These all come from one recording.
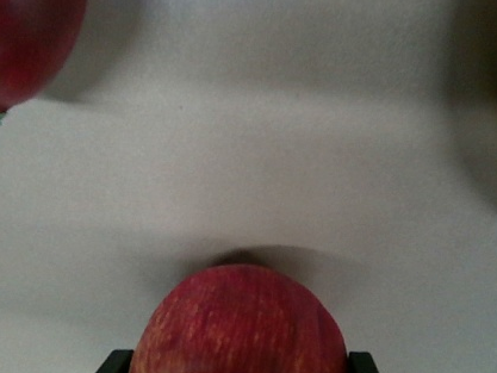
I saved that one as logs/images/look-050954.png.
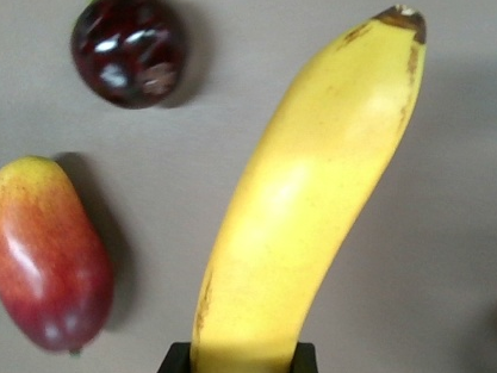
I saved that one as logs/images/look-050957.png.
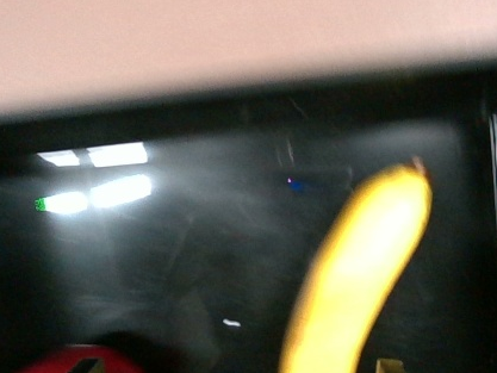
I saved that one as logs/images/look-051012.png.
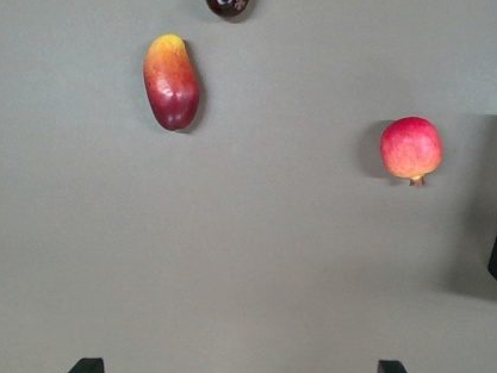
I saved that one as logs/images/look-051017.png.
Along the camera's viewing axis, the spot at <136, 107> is 66 cm out.
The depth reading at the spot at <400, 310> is 65 cm.
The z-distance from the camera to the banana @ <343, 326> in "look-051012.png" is 22 cm.
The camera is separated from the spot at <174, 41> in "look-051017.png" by 60 cm.
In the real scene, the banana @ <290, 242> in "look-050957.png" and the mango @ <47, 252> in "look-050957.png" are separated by 18 cm, point to point.
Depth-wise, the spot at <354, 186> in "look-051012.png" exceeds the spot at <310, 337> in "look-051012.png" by 4 cm.
